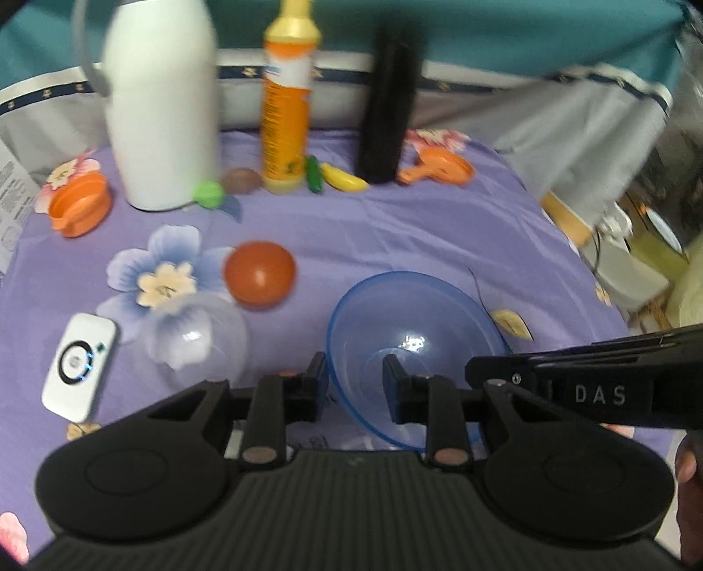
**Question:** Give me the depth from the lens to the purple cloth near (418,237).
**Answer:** Depth: 37.2 centimeters.

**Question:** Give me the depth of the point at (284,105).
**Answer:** Depth: 29.6 centimeters.

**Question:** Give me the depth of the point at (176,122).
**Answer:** Depth: 27.8 centimeters.

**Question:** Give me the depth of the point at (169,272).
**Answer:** Depth: 29.0 centimeters.

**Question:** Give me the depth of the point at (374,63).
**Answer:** Depth: 31.8 centimeters.

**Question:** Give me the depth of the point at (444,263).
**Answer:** Depth: 35.3 centimeters.

